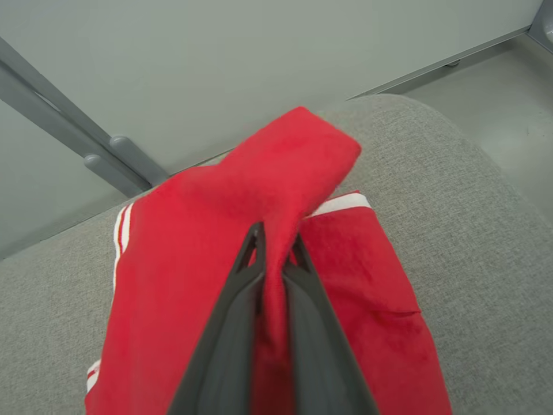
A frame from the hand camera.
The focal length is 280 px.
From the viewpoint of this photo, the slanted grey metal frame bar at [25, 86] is 0.394 metres away.
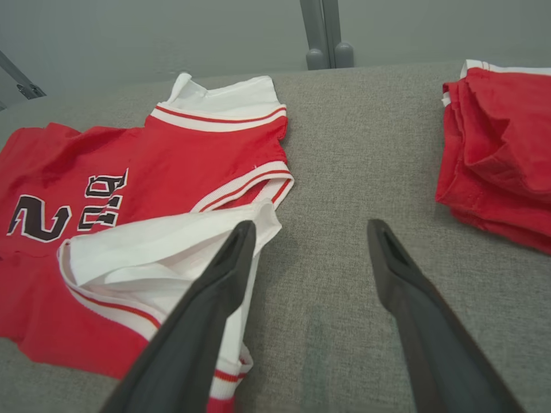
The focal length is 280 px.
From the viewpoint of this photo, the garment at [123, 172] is 0.274 metres away.
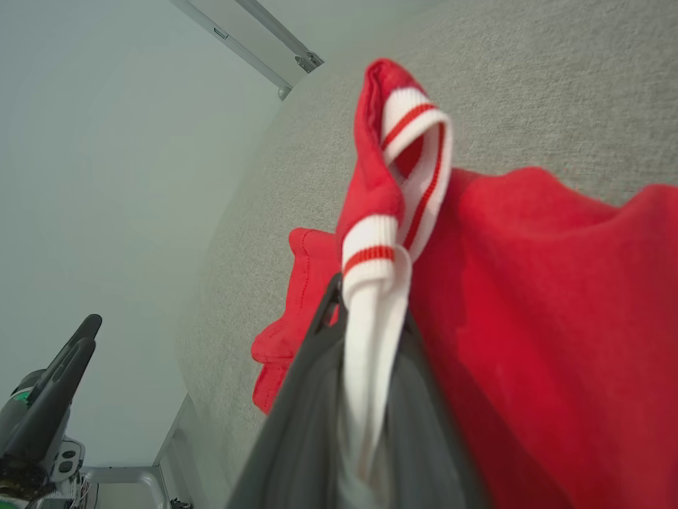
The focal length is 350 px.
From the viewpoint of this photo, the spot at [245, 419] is 0.279 metres away.
